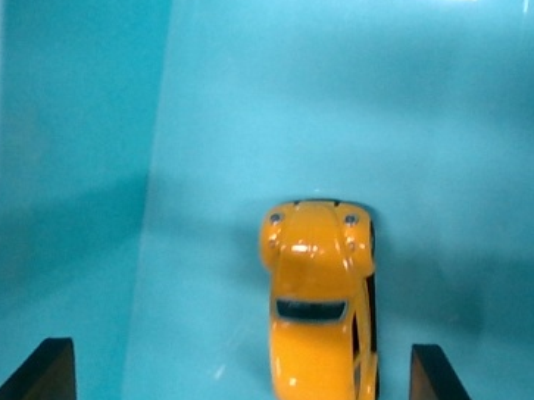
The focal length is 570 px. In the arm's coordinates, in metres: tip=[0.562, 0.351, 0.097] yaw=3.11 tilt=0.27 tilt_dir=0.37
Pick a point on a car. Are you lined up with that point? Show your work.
Car: pixel (319, 309)
Where the gripper would land: (297, 280)
Error right in the picture ≈ 0.010 m
Error up in the picture ≈ -0.010 m
Picture right, in the arm's axes = (cos(yaw), sin(yaw)) = (cos(3.11), sin(3.11)) = (-1.000, 0.032)
Picture up, in the arm's axes = (-sin(yaw), cos(yaw)) = (-0.032, -1.000)
Move = error right × picture right + error up × picture up = 0.010 × (-1.000, 0.032) + (-0.010) × (-0.032, -1.000) = (-0.010, 0.010) m
Target = tip + move = (0.562, 0.351) + (-0.010, 0.010) = (0.552, 0.361) m
Length of the move = √((-0.010)² + 0.010²) = 0.014 m
Lined up (within 0.02 m)? 0.014 < 0.02, so yes
